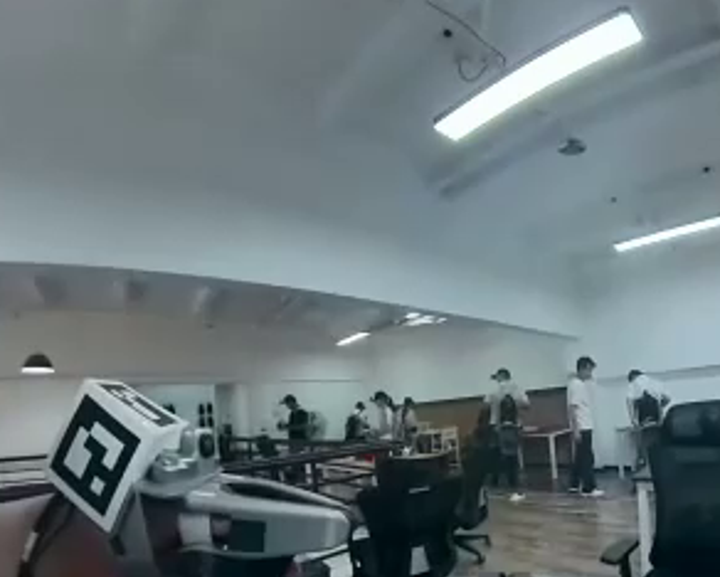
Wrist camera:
Question: what depth is the spot at (652, 343) at
(Unit: meters) Answer in a sentence.
Answer: I'd say 3.73m.

Question: what depth is the spot at (615, 383) at
(Unit: meters) Answer in a sentence.
Answer: I'd say 4.08m.

Question: what depth is the spot at (612, 361) at
(Unit: meters) Answer in a sentence.
Answer: I'd say 4.18m.

Question: what depth is the spot at (262, 218) at
(Unit: meters) Answer in a sentence.
Answer: I'd say 2.78m.

